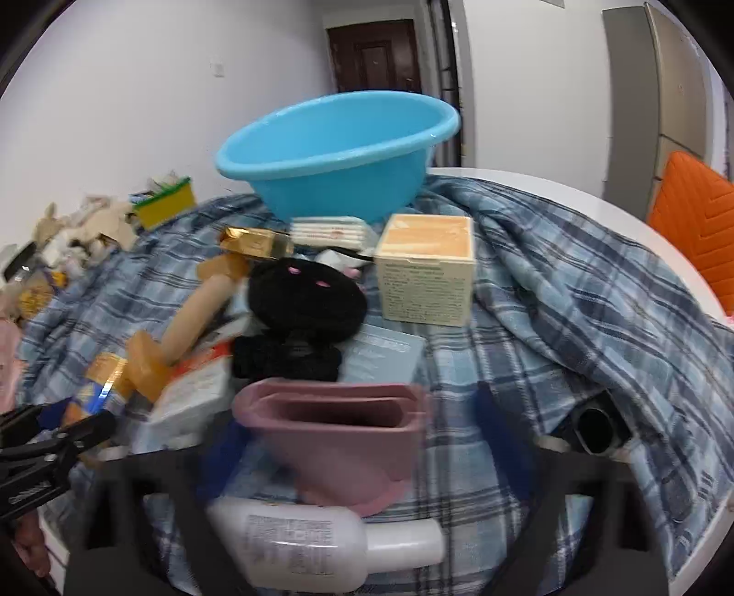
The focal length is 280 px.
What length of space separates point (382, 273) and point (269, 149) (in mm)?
334

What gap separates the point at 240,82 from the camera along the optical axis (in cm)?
108.9

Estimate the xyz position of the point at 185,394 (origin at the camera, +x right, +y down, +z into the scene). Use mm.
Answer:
(-90, 43, 114)

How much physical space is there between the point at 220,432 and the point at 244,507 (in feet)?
0.126

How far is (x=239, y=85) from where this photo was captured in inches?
43.08

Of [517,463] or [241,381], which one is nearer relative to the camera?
[517,463]

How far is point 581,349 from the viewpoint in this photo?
0.409 ft

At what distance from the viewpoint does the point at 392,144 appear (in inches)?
8.23

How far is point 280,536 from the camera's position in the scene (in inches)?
2.75

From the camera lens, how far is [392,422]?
88 millimetres

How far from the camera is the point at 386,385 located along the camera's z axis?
0.289 ft

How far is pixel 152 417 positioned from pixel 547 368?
229 mm

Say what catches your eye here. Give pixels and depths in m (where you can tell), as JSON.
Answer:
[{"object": "white bottle", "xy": [312, 545], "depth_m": 0.068}, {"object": "basin", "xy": [339, 151]}, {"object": "pink holder", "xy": [339, 435], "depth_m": 0.078}]

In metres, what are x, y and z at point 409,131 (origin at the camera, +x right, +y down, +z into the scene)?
(0.066, -0.264, 0.360)

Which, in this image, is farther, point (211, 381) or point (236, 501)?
point (211, 381)

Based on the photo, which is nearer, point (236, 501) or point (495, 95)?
point (236, 501)

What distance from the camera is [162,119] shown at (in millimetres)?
660

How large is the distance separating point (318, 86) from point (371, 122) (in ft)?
9.751
